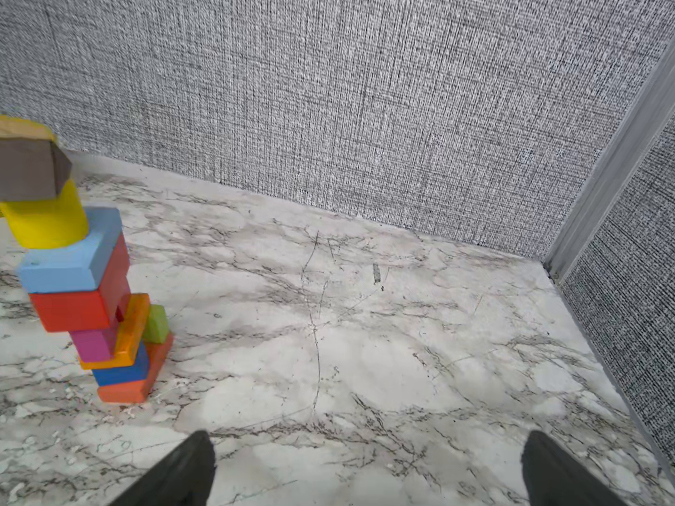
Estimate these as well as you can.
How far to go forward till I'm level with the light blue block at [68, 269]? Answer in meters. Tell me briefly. Looks like 0.081 meters.
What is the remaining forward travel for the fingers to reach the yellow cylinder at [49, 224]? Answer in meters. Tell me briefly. About 0.090 meters, forward only.
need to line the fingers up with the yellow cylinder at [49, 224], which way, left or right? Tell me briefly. The yellow cylinder at [49, 224]? left.
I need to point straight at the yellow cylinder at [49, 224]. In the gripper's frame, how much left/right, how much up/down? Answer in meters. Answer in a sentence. Shift 0.158 meters left and 0.036 meters up.
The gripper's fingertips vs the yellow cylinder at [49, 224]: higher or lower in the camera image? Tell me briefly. The gripper's fingertips are lower in the camera image.
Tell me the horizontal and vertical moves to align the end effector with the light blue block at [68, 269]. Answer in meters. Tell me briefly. 0.149 meters left and 0.017 meters up.
